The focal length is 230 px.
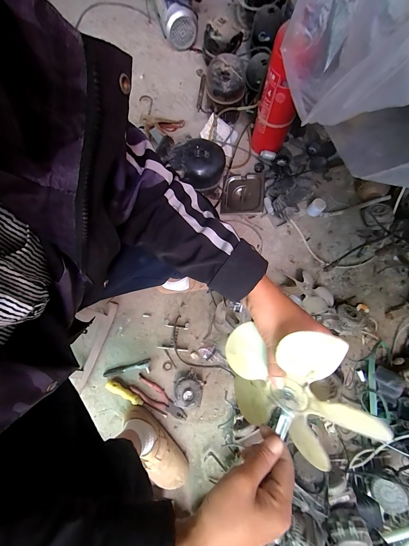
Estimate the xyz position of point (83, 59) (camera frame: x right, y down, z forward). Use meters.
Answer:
(-0.067, -0.118, 0.128)

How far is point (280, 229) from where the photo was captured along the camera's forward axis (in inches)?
33.66

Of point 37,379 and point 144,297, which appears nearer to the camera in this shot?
point 37,379

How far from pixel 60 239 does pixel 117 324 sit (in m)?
0.62

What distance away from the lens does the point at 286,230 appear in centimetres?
85.1

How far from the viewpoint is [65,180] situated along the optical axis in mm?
159

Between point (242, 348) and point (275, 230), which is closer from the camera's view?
point (242, 348)

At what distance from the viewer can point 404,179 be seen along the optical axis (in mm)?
324

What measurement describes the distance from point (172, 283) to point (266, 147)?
62.4 cm

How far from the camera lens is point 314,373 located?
0.853 ft

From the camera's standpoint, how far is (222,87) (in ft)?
2.57

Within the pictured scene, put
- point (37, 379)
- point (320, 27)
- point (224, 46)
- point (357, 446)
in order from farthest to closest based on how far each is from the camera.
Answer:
point (224, 46), point (357, 446), point (320, 27), point (37, 379)

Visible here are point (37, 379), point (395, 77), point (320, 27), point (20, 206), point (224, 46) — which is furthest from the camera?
point (224, 46)

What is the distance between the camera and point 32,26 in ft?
0.36

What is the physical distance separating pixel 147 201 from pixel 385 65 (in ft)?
1.23

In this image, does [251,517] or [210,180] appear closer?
[251,517]

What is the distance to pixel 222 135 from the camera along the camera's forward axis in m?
0.90

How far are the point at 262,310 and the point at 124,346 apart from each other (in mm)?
602

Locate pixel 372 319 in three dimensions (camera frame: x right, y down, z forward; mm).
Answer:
(551, 151, 758)

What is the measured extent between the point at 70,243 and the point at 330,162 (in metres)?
0.97

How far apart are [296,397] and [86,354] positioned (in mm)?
674

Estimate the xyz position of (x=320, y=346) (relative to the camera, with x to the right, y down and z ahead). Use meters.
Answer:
(0.124, 0.078, 0.247)

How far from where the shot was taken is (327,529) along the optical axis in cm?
53.9
